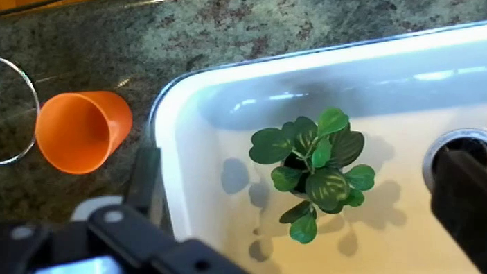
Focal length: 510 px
**If the orange cup were pushed straight away from the drain, which way would it move from the camera's view, right or left?
[A] left [B] right**
[A]

**If a robot misplaced the orange cup onto the plant's location, which direction in the image fixes it, right or left?
[A] right [B] left**
[B]

**Of left or right, which half of the picture lacks the drain?
[A] left [B] right**
[A]

